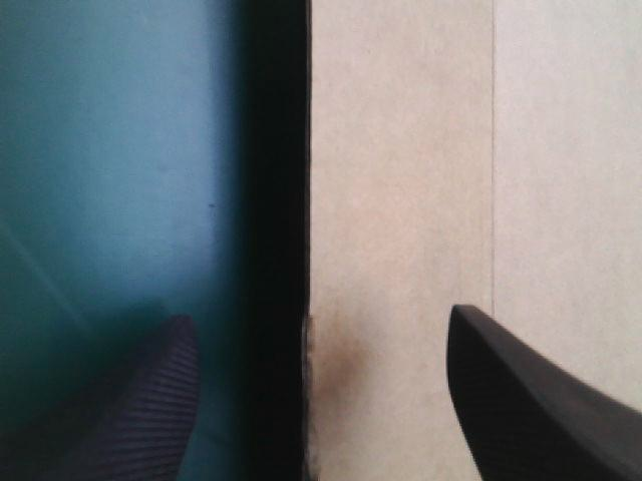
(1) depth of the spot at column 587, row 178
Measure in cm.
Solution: Its depth is about 21.5 cm.
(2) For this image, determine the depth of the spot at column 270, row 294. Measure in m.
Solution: Somewhere near 0.147 m.
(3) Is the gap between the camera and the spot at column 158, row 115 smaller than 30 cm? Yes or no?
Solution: yes
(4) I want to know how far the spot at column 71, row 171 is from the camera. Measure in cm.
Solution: Estimated at 12.1 cm.
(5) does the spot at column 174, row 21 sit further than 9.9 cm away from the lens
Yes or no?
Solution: yes
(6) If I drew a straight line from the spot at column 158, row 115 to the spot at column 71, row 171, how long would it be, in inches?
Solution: Estimated: 1.0 in.
